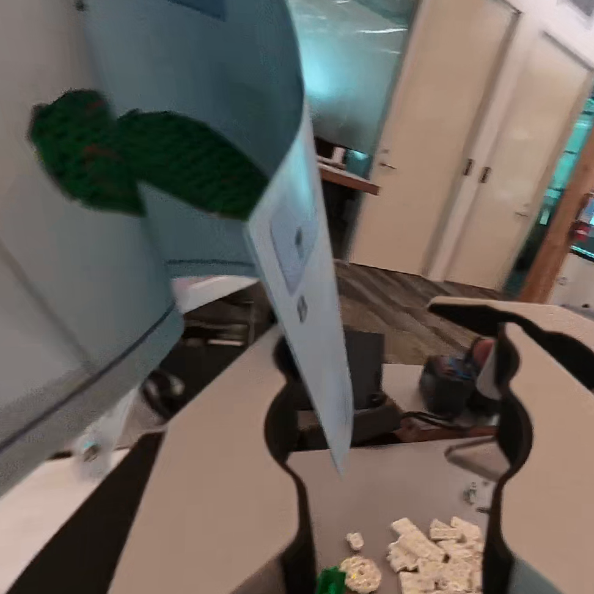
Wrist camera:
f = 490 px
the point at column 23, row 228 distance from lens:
13.0 centimetres.
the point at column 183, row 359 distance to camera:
48.6 centimetres.
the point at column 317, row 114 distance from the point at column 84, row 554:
432.2 centimetres.
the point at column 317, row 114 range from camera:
415.1 centimetres.
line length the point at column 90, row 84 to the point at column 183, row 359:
35.3 centimetres.
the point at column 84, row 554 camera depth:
7.2 centimetres.
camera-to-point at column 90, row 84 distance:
15.7 centimetres.
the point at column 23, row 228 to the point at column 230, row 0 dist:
8.9 centimetres.
